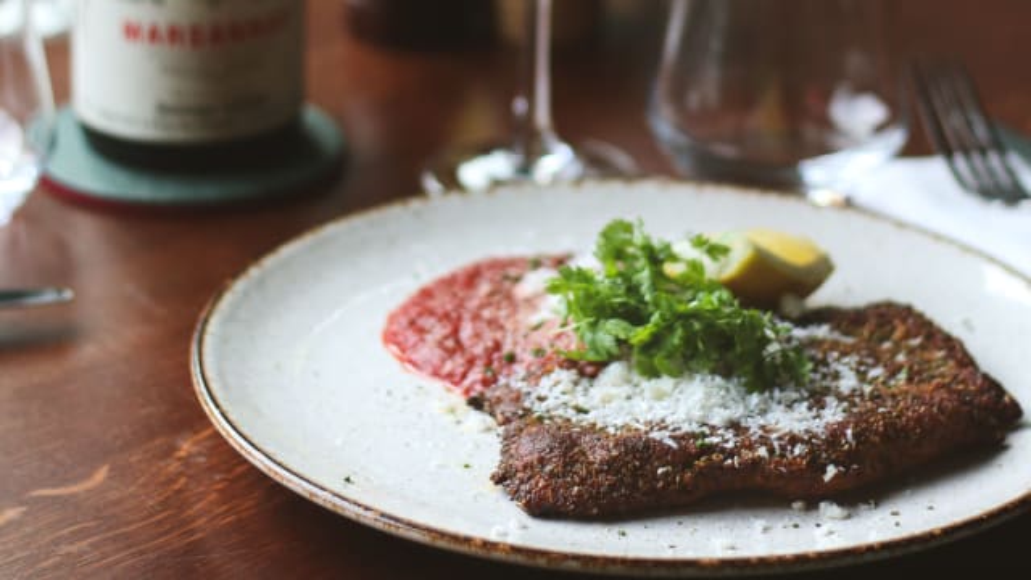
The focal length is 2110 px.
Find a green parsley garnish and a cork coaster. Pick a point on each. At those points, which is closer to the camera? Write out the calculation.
Green parsley garnish: at (670, 313), depth ≈ 56.1 cm
Cork coaster: at (192, 186), depth ≈ 75.0 cm
Compare the depths: 56.1 < 75.0
Answer: green parsley garnish
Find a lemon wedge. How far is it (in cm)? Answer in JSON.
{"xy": [761, 265], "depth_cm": 60.2}
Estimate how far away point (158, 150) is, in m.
0.75
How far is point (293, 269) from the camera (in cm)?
63.2
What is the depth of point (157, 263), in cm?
69.2
